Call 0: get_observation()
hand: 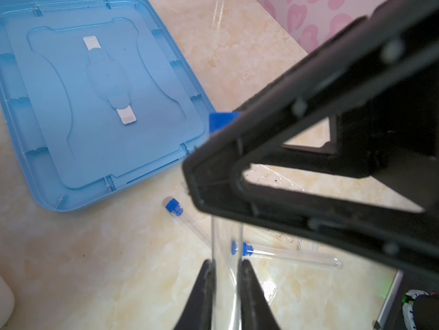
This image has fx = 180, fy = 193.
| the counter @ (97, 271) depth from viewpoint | 20.8 centimetres |
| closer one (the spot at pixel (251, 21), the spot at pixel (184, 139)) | the spot at pixel (184, 139) |
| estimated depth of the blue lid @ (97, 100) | 27.2 centimetres |
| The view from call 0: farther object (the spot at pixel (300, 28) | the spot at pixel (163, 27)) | the spot at pixel (300, 28) |
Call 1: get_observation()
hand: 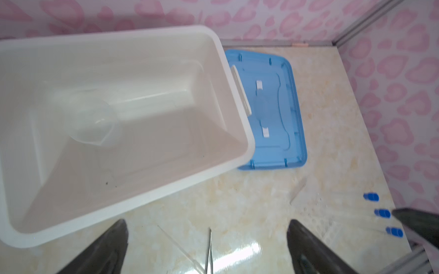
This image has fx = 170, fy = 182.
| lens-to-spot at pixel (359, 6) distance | 56.7 centimetres |
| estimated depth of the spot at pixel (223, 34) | 51.7 centimetres |
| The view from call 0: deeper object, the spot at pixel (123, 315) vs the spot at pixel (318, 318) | the spot at pixel (318, 318) |
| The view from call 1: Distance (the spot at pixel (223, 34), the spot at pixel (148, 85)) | 30.1 centimetres |
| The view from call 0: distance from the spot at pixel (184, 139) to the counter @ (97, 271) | 18.2 centimetres |
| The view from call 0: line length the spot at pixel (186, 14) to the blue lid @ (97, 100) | 26.2 centimetres |
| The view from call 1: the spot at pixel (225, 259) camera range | 39.1 centimetres |
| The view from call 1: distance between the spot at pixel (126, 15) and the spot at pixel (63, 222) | 41.3 centimetres |
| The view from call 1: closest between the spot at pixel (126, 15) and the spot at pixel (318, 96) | the spot at pixel (126, 15) |
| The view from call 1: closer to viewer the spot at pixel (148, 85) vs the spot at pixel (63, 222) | the spot at pixel (63, 222) |
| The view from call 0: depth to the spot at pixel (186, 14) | 39.0 centimetres |
